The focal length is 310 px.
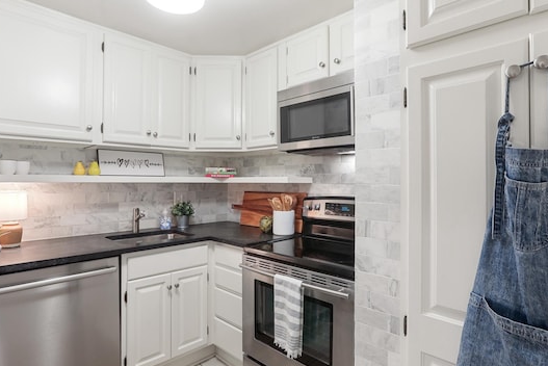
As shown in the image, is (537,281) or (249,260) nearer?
(537,281)

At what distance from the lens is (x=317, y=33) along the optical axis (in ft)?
7.15

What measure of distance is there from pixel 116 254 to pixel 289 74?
67.1 inches

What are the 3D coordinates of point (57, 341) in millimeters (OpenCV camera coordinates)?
(-1162, 853, 1618)

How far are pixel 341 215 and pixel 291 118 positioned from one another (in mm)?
778

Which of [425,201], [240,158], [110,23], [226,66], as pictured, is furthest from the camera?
[240,158]

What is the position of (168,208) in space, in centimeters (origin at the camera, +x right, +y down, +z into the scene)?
(-96, 24, 284)

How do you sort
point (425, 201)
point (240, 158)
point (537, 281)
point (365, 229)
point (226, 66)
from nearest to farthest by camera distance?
point (537, 281) < point (425, 201) < point (365, 229) < point (226, 66) < point (240, 158)

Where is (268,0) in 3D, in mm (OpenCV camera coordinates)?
(-33, -1085, 1921)

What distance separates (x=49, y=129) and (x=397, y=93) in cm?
200

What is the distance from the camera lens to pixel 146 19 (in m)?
2.11

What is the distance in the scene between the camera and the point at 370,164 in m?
1.33

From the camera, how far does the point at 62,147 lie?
223cm

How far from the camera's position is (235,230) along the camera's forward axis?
2680 mm

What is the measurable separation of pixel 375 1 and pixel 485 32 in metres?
0.58

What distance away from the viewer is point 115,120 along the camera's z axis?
2229mm

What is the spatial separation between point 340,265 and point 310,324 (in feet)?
1.30

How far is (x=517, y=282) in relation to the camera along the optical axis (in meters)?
0.76

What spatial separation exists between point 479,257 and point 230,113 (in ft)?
7.20

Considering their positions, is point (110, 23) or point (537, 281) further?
point (110, 23)

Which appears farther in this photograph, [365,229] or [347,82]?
[347,82]

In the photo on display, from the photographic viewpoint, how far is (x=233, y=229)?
273 cm

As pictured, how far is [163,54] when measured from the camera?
249 cm
